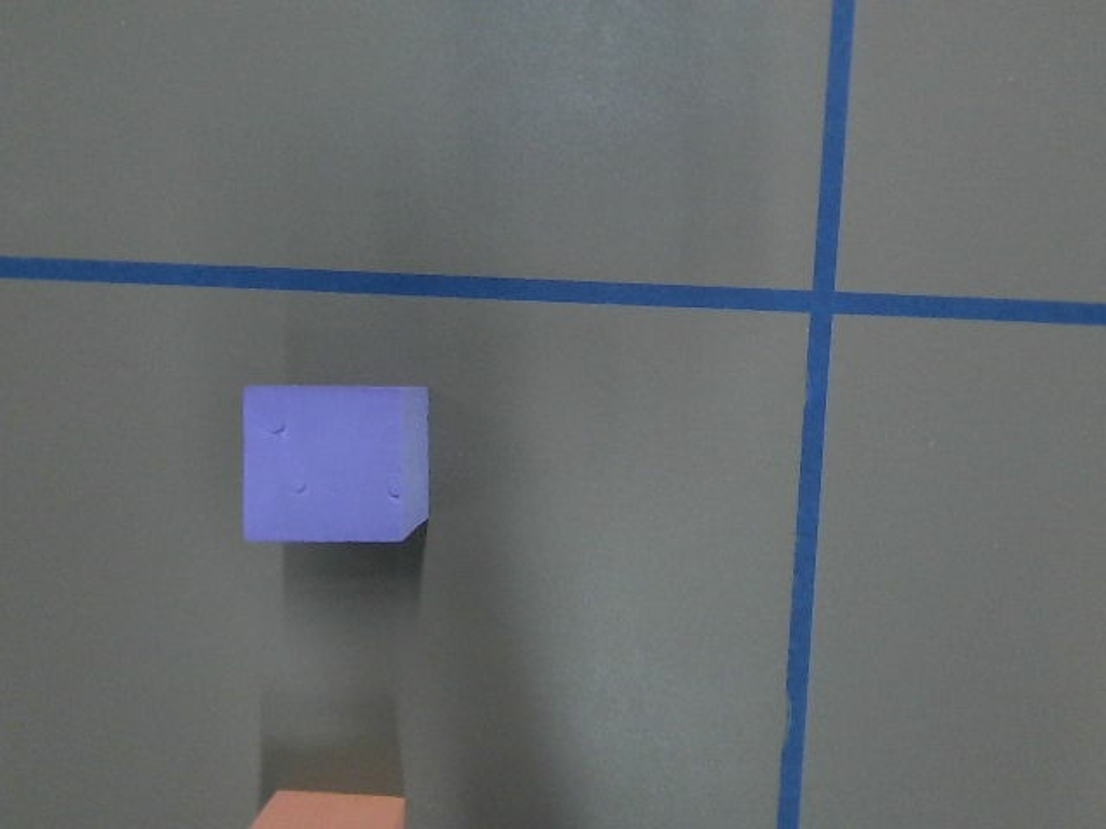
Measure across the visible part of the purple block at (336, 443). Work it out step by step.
Real span ≈ 5.8 cm
Endpoints: (336, 386), (336, 541)
Apparent span = 541 - 386 = 155 px
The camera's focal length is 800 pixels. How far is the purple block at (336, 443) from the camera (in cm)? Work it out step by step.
Distance = focal length * real span / apparent span = 800 * 5.8 / 155 = 29.9 cm
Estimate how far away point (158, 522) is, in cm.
37.3
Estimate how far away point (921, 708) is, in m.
0.368
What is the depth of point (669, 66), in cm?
35.8
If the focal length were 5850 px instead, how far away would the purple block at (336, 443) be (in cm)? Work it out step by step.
Distance = focal length * real span / apparent span = 5850 * 5.8 / 155 = 218.9 cm
